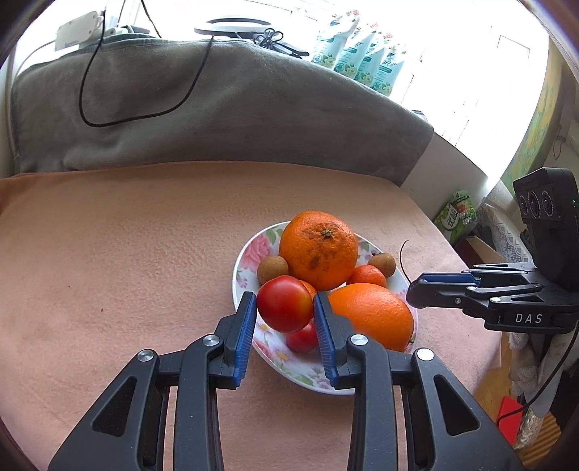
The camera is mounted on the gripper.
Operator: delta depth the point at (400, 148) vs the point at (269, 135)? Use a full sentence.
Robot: Subtracting the depth of the point at (269, 135) from that of the point at (400, 148) gives 11.0 cm.
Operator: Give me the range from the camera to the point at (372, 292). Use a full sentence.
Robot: The point at (372, 292) has a depth from the camera of 14.5 cm.
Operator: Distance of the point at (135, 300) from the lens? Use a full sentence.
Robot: The camera sees the point at (135, 300) at a depth of 15.3 cm.
